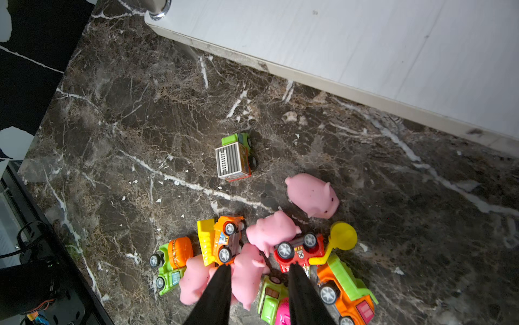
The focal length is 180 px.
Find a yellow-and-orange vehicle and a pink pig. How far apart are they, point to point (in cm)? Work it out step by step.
Yellow-and-orange vehicle: at (220, 235), depth ≈ 18.1 cm
Pink pig: at (310, 193), depth ≈ 15.9 cm
Gap in the image plane ≈ 9.3 cm
Depth gap = 18.1 − 15.9 = 2.2 cm
Total distance = √(gap in the image plane² + depth gap²) = √(9.3² + 2.2²) = 9.6 cm
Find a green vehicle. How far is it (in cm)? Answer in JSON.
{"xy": [274, 291], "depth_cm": 16.2}
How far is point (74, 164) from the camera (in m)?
0.326
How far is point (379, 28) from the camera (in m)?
0.121
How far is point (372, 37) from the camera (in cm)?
12.1
